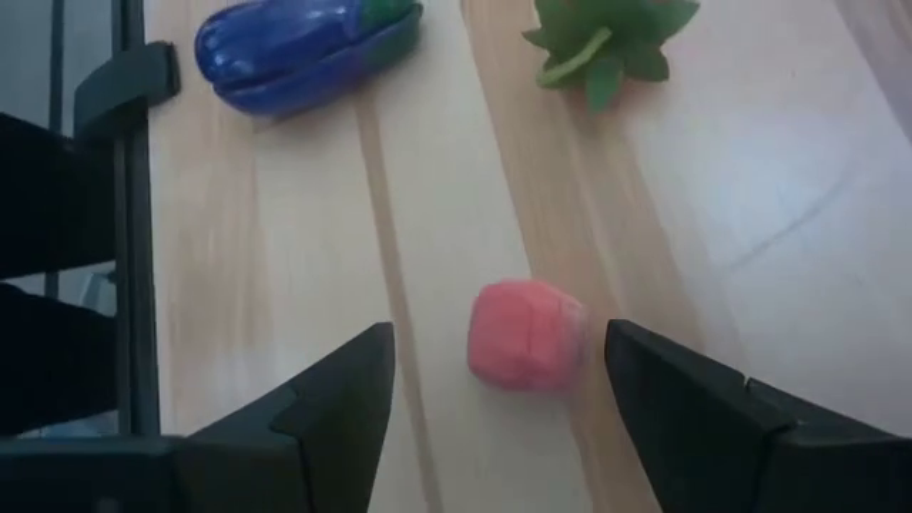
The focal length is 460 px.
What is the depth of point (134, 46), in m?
0.209
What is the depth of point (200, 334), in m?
0.164
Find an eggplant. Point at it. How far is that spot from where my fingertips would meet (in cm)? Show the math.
Where the fingertips would meet: at (502, 338), depth ≈ 10.9 cm
Eggplant: at (287, 50), depth ≈ 14.0 cm
Ahead = object depth − fingertip depth = 14.0 − 10.9 = 3.1 cm
Right of the fingertips ≈ -6.2 cm
Down from the fingertips ≈ -8.2 cm
Total distance = √(ahead² + right² + down²) = √(3.1² + (-6.2)² + (-8.2)²) = 10.7 cm
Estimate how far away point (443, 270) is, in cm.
13.7
